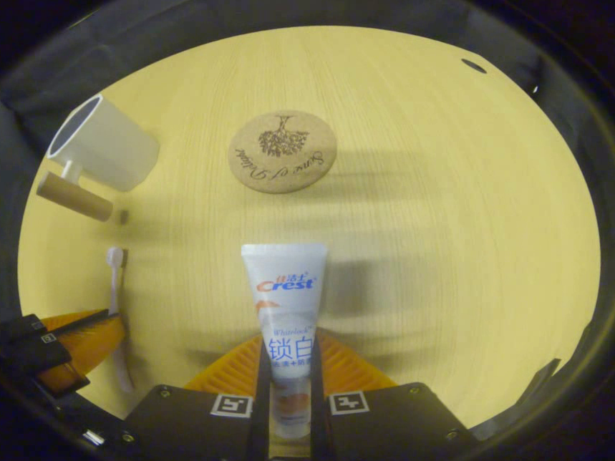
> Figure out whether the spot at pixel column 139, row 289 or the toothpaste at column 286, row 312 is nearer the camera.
The toothpaste at column 286, row 312.
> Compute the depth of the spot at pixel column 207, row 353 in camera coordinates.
Approximately 14.3 cm.
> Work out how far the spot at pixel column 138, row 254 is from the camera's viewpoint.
Approximately 16.7 cm.
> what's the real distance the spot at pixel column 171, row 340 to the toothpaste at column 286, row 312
Approximately 11.8 cm.
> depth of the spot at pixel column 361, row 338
Approximately 14.4 cm.
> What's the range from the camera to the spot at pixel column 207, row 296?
Approximately 15.6 cm.
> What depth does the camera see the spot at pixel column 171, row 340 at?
Approximately 14.6 cm.
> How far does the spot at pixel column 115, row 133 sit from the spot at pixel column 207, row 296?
Approximately 17.7 cm.
